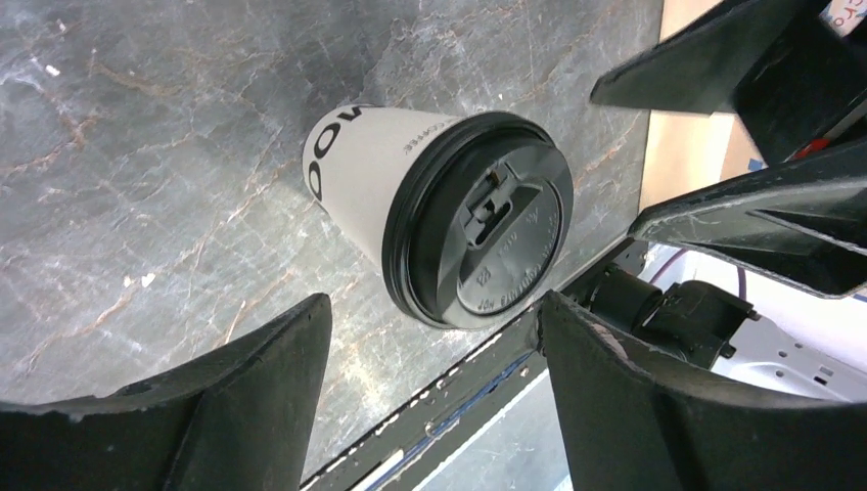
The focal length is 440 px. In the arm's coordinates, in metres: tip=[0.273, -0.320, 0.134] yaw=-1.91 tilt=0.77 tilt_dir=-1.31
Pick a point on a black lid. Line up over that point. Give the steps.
Black lid: at (492, 204)
Where the gripper would land: (420, 291)
Gap right in the picture ≈ 0.030 m
Gap up in the picture ≈ 0.026 m
Picture right, in the arm's axes = (cos(yaw), sin(yaw)) = (cos(-1.91), sin(-1.91)) = (-0.333, -0.943)
Picture up, in the arm's axes = (-sin(yaw), cos(yaw)) = (0.943, -0.333)
Move = gap right × picture right + gap up × picture up = 0.030 × (-0.333, -0.943) + 0.026 × (0.943, -0.333) = (0.015, -0.037) m
Target = tip + move = (0.273, -0.320) + (0.015, -0.037) = (0.288, -0.357) m
Length of the move = √(0.015² + (-0.037)²) = 0.040 m
Lined up before moving (within 0.02 m)? 0.040 ≥ 0.02, so no
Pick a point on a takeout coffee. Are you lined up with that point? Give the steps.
Takeout coffee: at (441, 188)
Where the gripper would land: (420, 291)
Gap right in the picture ≈ 0.009 m
Gap up in the picture ≈ 0.035 m
Picture right, in the arm's axes = (cos(yaw), sin(yaw)) = (cos(-1.91), sin(-1.91)) = (-0.333, -0.943)
Picture up, in the arm's axes = (-sin(yaw), cos(yaw)) = (0.943, -0.333)
Move = gap right × picture right + gap up × picture up = 0.009 × (-0.333, -0.943) + 0.035 × (0.943, -0.333) = (0.030, -0.020) m
Target = tip + move = (0.273, -0.320) + (0.030, -0.020) = (0.303, -0.340) m
Length of the move = √(0.030² + (-0.020)²) = 0.036 m
Lined up (within 0.02 m)? 0.036 ≥ 0.02, so no
